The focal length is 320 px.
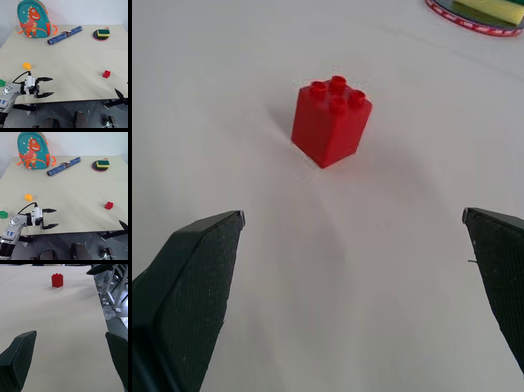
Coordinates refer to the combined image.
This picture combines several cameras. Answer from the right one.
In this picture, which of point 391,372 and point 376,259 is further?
point 376,259

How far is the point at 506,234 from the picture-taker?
3.04 inches

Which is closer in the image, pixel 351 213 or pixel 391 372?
pixel 391 372

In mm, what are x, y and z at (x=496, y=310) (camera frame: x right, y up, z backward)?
(44, -30, -81)

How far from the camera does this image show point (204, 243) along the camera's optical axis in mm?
76

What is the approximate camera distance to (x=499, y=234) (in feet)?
0.264

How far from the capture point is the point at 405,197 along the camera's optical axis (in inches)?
7.80

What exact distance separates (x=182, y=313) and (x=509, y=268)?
0.074m

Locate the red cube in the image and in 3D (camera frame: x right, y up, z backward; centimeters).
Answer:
(331, 121), at (0.2, 4.1, -17.6)

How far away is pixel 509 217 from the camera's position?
0.277 ft

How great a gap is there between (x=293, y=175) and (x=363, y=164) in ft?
0.159

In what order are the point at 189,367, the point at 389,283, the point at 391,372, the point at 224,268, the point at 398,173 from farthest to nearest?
the point at 398,173 → the point at 389,283 → the point at 391,372 → the point at 224,268 → the point at 189,367

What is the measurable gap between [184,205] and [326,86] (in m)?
0.101

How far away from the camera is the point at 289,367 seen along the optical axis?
0.119 metres

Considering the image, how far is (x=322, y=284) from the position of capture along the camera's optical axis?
5.78 inches

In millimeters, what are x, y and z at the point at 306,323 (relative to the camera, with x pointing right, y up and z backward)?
(-9, -52, -132)

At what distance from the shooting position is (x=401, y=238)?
0.175 meters

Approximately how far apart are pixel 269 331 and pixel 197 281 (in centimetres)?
6.4
